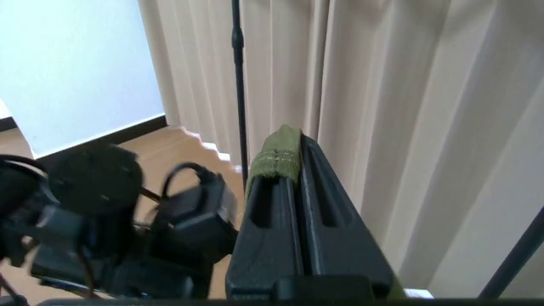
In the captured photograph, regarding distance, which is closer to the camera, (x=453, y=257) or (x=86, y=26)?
(x=453, y=257)

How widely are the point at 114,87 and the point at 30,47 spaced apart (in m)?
0.42

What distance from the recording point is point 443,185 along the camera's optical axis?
71.6 cm

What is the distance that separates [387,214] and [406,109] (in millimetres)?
372

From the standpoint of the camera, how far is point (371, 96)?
0.72 meters

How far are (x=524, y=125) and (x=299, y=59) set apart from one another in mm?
545

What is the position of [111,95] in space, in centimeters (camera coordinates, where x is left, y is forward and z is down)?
(98.2, 170.1, -36.0)

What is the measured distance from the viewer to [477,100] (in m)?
0.58

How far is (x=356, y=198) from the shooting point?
0.93 m

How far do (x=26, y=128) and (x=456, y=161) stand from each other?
206.6cm

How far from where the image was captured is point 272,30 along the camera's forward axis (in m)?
0.77

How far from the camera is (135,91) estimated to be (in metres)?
1.74

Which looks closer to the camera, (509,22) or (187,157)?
(509,22)

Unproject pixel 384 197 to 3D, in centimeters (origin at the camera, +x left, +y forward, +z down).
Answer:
(-34.5, 83.1, 13.3)

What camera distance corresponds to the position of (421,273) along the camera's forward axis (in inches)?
35.28

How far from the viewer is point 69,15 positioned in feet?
4.60

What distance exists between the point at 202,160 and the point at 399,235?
107.9 cm

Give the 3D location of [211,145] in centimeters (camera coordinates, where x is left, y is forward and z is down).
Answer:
(33.1, 155.5, -4.4)

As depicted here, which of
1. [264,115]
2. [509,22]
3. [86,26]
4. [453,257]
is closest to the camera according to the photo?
[509,22]

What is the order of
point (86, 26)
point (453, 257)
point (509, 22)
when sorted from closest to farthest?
point (509, 22) → point (453, 257) → point (86, 26)

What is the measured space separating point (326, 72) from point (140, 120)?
1.51 m

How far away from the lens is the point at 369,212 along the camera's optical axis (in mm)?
892
